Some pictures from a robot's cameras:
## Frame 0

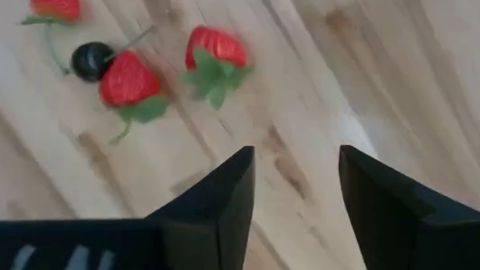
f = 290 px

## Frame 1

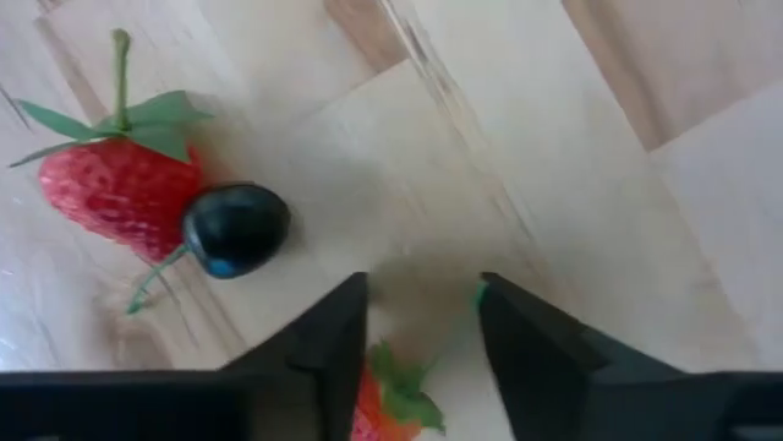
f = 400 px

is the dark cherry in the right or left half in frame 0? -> left
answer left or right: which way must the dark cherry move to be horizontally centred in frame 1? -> right
